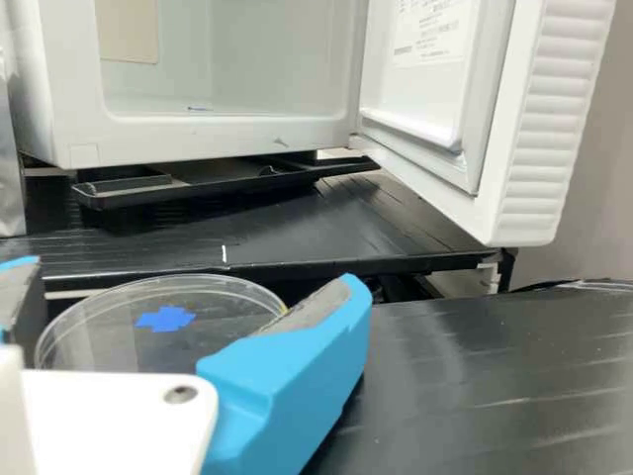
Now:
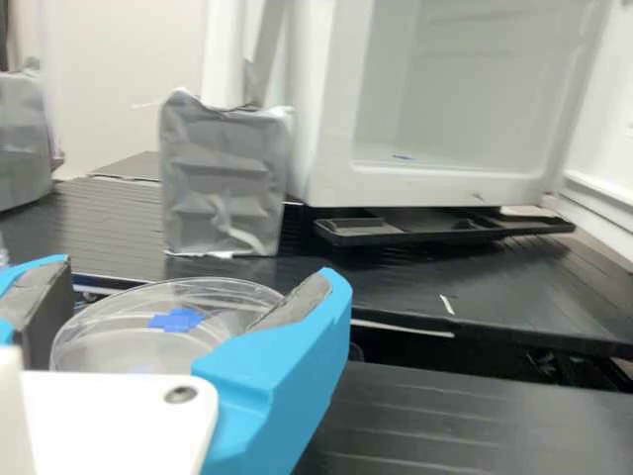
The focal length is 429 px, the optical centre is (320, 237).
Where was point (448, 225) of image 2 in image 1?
[251, 175]
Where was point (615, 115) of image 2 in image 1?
[386, 44]
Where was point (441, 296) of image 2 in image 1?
[223, 246]
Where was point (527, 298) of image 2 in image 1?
[316, 234]
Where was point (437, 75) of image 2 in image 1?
[239, 22]
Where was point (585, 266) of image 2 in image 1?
[383, 198]
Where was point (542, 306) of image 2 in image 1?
[328, 239]
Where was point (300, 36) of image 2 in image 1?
out of view
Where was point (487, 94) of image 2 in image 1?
[286, 38]
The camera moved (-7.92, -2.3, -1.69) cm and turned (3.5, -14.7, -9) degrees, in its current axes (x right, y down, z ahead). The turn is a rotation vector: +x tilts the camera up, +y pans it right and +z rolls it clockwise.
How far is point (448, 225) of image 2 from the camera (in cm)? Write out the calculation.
Match in image 1: (251, 175)
Lens distortion: small
Corrected for the turn = (251, 175) rotated by (-3.5, 14.7, 9) degrees = (370, 201)
Disparity in x = 370 - 448 = -78 px
Pixels from centre = 370 - 320 = 50 px
Depth = (focal length · move right - pixels from centre · move ahead) / disparity = (429 · (-7.92) - 50 · (-1.69)) / (-78) = (-3397.68 - (-84.5)) / (-78) = -3313.18 / (-78) = 42.5 cm
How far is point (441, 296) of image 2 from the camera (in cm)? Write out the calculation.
Match in image 1: (223, 246)
Lens distortion: small
Corrected for the turn = (223, 246) rotated by (-3.5, 14.7, 9) degrees = (332, 265)
Disparity in x = 332 - 441 = -109 px
Pixels from centre = 332 - 320 = 12 px
Depth = (focal length · move right - pixels from centre · move ahead) / disparity = (429 · (-7.92) - 12 · (-1.69)) / (-109) = (-3397.68 - (-20.28)) / (-109) = -3377.4 / (-109) = 31.0 cm
